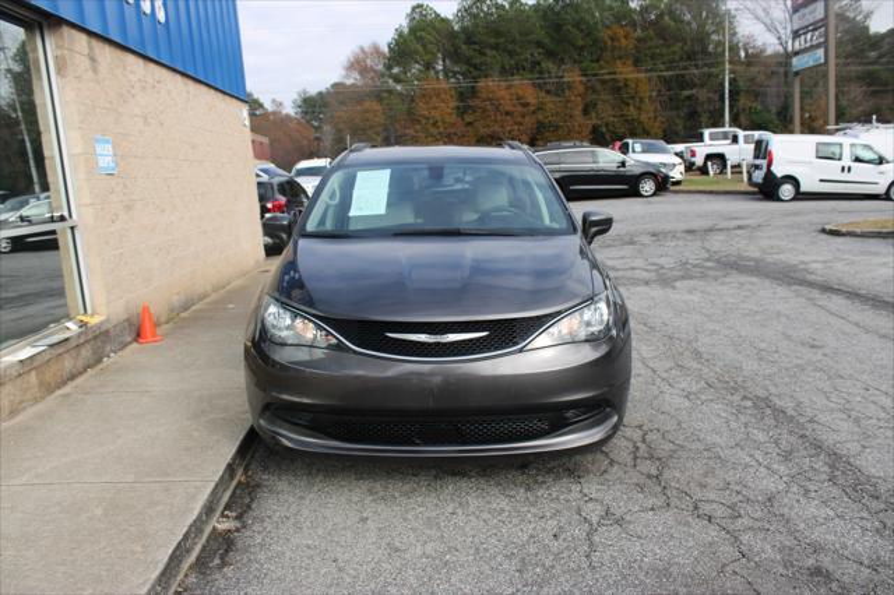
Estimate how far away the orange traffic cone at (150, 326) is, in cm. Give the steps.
Edge pixels: (145, 303), (141, 343)
Physical span ≈ 35.3 cm
Span in the image = sqrt((145 - 141)^2 + (343 - 303)^2) = 40 px
Focal length ≈ 690 px
Distance = focal length * physical span / span in the image = 690 * 35.3 / 40 = 608.9 cm
